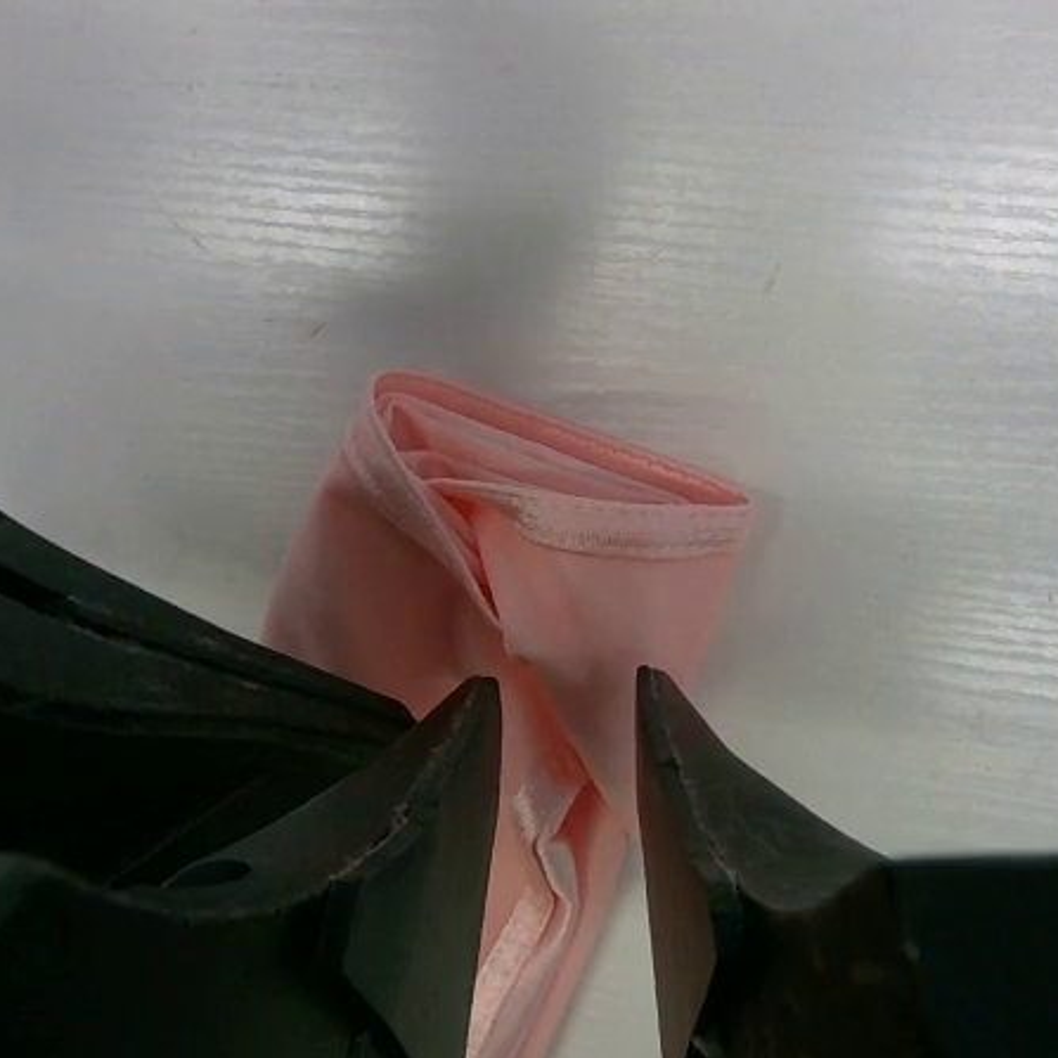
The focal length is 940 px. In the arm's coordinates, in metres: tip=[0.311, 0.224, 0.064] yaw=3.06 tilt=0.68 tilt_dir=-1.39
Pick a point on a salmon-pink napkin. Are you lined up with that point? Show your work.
Salmon-pink napkin: at (481, 538)
Going straight down, the gripper lands at: (584, 669)
Offset right in the image ≈ -0.017 m
Offset up in the image ≈ 0.023 m
Image right, in the arm's axes = (cos(yaw), sin(yaw)) = (cos(3.06), sin(3.06)) = (-0.997, 0.082)
Image up, in the arm's axes = (-sin(yaw), cos(yaw)) = (-0.082, -0.997)
Move = offset right · image right + offset up · image up = -0.017 · (-0.997, 0.082) + 0.023 · (-0.082, -0.997) = (0.015, -0.024) m
Goal = tip + move = (0.311, 0.224) + (0.015, -0.024) = (0.326, 0.200) m
Length of the move = √(0.015² + (-0.024)²) = 0.028 m
Lined up (within 0.02 m)? 0.028 ≥ 0.02, so no
